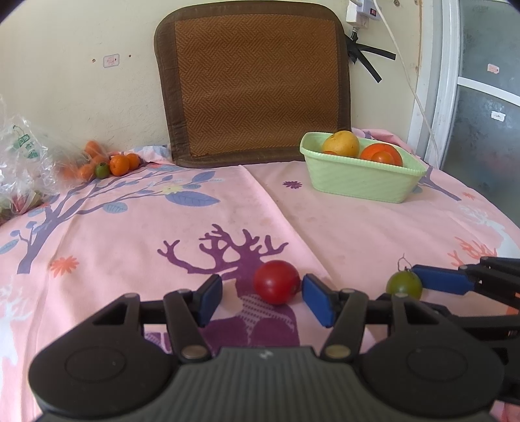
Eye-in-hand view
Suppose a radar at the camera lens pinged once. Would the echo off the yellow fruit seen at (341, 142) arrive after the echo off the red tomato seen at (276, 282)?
Yes

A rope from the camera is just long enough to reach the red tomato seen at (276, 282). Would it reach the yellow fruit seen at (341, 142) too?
No

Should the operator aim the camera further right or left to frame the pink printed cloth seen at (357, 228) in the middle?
Right

